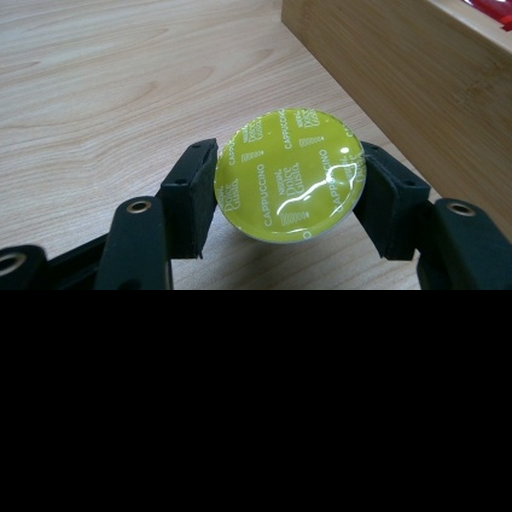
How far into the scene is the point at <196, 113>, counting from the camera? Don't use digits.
seventeen centimetres
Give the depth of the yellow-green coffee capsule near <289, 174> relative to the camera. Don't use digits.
eight centimetres
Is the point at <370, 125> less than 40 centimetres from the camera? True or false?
true
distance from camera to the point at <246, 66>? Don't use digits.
twenty centimetres
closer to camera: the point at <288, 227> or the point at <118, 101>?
the point at <288, 227>
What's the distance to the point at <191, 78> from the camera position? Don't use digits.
nineteen centimetres
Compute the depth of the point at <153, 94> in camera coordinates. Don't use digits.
eighteen centimetres
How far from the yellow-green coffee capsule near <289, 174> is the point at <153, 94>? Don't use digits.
fourteen centimetres
